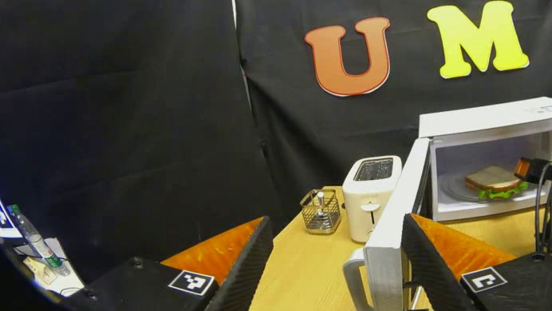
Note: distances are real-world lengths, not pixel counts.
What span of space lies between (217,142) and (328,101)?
415 millimetres

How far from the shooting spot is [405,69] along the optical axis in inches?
27.80

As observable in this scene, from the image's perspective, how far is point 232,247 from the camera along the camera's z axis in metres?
0.120

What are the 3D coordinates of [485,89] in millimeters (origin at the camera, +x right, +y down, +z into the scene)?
(675, -222, 597)

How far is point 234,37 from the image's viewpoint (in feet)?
2.779

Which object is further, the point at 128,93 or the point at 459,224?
the point at 128,93

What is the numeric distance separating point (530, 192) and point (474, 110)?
0.936ft

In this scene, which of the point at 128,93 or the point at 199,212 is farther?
the point at 199,212

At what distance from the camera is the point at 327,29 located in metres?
0.773

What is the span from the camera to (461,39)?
1.920ft

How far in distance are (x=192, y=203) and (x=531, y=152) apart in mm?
984

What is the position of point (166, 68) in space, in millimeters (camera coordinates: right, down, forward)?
(-367, -287, 724)

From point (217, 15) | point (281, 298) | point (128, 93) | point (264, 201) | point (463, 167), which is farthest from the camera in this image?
point (264, 201)

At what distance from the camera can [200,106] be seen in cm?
81.2

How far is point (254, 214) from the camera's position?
0.961 meters

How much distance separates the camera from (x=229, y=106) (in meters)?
0.872

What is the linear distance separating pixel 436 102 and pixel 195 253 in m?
0.841
